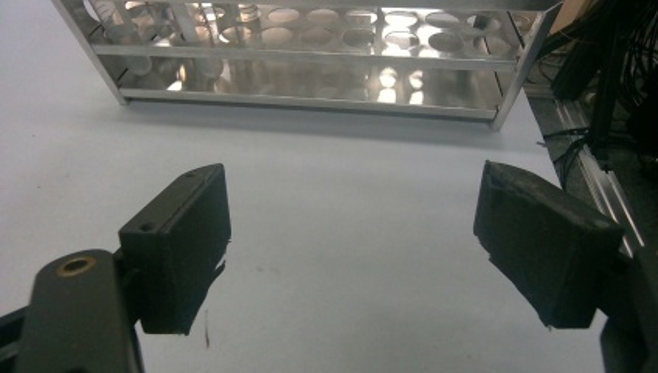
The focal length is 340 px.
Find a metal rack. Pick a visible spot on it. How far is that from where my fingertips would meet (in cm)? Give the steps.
Where the fingertips would meet: pixel (355, 206), depth ≈ 11.2 cm
Metal rack: pixel (430, 58), depth ≈ 17.1 cm
Ahead = object depth − fingertip depth = 17.1 − 11.2 = 5.9 cm
Right of the fingertips ≈ 4.3 cm
Down from the fingertips ≈ -7.2 cm
Straight-line distance = √(ahead² + right² + down²) = √(5.9² + 4.3² + (-7.2)²) = 10.3 cm
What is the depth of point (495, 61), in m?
0.166
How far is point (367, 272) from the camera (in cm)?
14.4
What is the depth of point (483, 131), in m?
0.195
